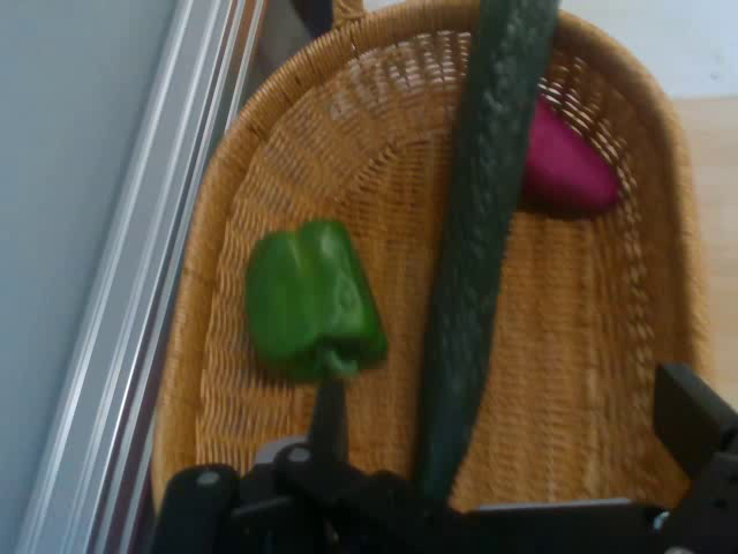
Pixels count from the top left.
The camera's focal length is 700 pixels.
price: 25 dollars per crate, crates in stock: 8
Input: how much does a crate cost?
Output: a crate costs 25 dollars.
Input: Is the spot at pixel (697, 244) farther from the camera than the green pepper seen at (315, 301)?
Output: No.
Input: What's the camera depth reading for the spot at pixel (381, 178)?
Output: 442 mm.
Input: Of the two, the spot at pixel (519, 66) and the spot at pixel (415, 83), which is closest to the camera?
Output: The spot at pixel (519, 66).
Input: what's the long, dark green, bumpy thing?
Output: a cucumber
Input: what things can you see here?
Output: there's a wicker basket holding a green pepper, a long dark green cucumber and a purplish-pink object, with part of a black gripper in front.
Input: Judge whether the spot at pixel (265, 374) lies more than 240 mm away from the camera.
Output: Yes.
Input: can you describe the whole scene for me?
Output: the camera is looking down into a woven basket with a few vegetable-like items in it, including a pepper and a long cucumber. black gripper parts show along the bottom edge. there's a metal-edged grey surface on the left and a light wood surface on the right.
